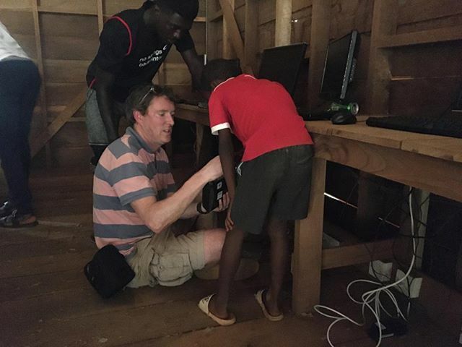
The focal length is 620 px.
* **lens-to-boy in red shirt distance:** 8 ft
* **the computer keyboard at (x=312, y=115) observed depth:** 9 ft
* **distance from point (x=434, y=76) to point (x=252, y=145):** 3 ft
* **direct distance the flip flop at (x=211, y=315)–the boy in red shirt at (x=257, y=174):** 2 ft
* **real distance the black bag on floor at (x=108, y=271) to the computer keyboard at (x=312, y=115):** 4 ft
